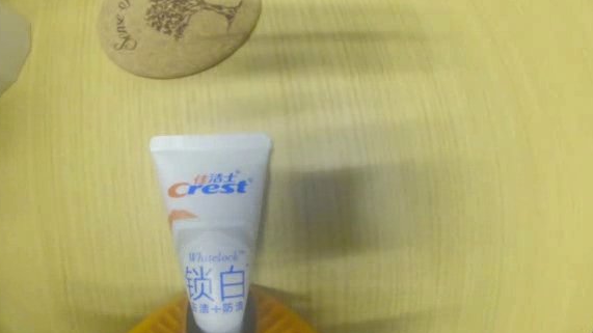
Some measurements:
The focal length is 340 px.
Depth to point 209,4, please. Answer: About 0.155 m
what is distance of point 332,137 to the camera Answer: About 0.155 m
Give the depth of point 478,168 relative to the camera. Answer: About 0.157 m
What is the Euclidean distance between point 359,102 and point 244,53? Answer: About 0.061 m
